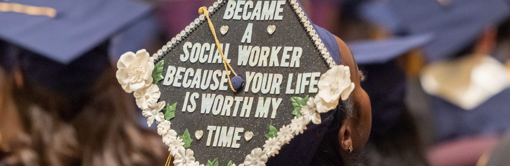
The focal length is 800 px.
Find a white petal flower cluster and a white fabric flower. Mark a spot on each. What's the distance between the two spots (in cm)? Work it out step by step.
White petal flower cluster: pixel (333, 87), depth ≈ 121.3 cm
White fabric flower: pixel (135, 70), depth ≈ 132.4 cm
Gap across the image ≈ 31.8 cm
Depth gap = 132.4 - 121.3 = 11.1 cm
Total distance = √(gap across the image² + depth gap²) = √(31.8² + 11.1²) = 33.7 cm
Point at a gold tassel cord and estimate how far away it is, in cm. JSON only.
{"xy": [217, 45], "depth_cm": 132.5}
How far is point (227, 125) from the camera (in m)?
1.288
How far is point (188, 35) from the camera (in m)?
1.355
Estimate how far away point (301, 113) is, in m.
1.241
